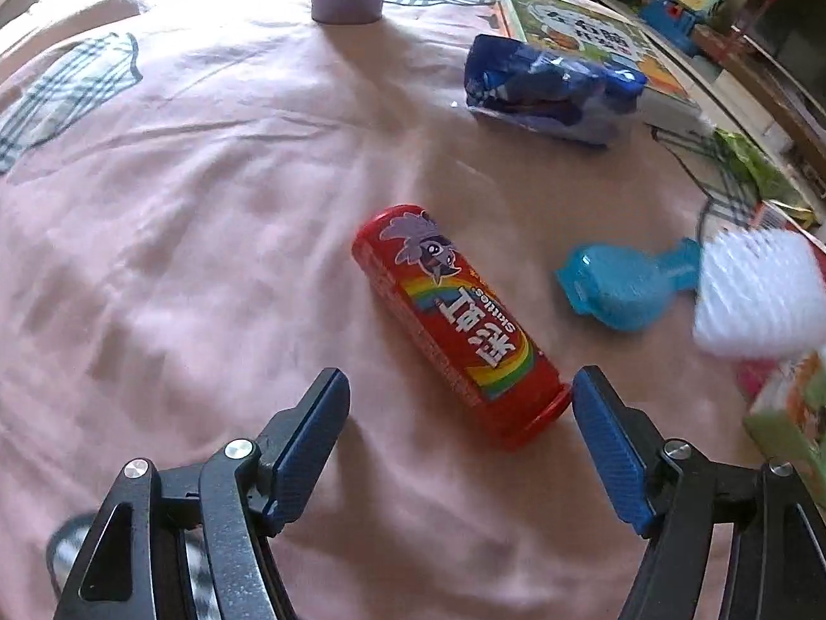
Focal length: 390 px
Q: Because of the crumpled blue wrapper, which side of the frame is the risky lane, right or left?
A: right
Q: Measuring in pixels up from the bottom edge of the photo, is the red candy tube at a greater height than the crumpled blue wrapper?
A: no
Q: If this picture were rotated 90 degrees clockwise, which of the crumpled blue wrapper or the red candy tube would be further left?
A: the red candy tube
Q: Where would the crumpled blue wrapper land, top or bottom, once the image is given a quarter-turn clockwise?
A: bottom
